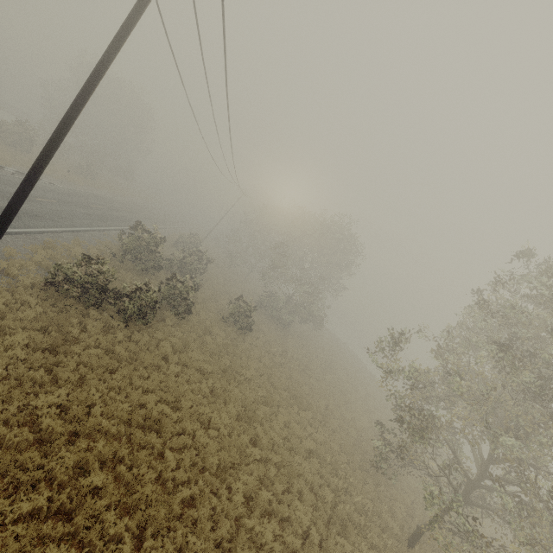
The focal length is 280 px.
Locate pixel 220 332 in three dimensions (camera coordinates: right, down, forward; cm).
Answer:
(-398, 398, 1975)

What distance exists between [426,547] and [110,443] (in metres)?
14.7

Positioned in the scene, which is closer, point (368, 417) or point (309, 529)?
point (309, 529)

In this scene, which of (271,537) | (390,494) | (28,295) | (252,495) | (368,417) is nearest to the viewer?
(271,537)

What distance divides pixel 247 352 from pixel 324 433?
7.25 m

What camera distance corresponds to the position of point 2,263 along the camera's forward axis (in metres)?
11.5

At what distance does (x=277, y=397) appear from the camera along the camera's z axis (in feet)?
55.1

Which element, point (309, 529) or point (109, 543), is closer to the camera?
point (109, 543)

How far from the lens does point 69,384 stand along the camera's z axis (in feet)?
29.9

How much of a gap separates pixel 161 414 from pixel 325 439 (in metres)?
10.2

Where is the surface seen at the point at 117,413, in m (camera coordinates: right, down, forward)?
(-5.26, 4.52, 9.12)

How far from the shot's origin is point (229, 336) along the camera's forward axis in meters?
20.5

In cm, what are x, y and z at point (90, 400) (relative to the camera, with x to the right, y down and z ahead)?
(-593, 395, 880)

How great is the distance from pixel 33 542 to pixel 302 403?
14731 mm

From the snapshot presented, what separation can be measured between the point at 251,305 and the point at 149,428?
1382cm

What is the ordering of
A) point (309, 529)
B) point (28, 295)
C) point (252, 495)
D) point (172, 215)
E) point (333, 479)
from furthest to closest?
1. point (172, 215)
2. point (333, 479)
3. point (28, 295)
4. point (309, 529)
5. point (252, 495)

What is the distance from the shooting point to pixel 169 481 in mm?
8391

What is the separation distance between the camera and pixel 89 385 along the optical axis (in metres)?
9.71

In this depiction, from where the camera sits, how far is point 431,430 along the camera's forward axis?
1127 cm

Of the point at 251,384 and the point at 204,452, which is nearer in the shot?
the point at 204,452

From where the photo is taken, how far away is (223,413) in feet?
39.7

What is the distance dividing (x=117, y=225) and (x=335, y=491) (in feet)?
93.0
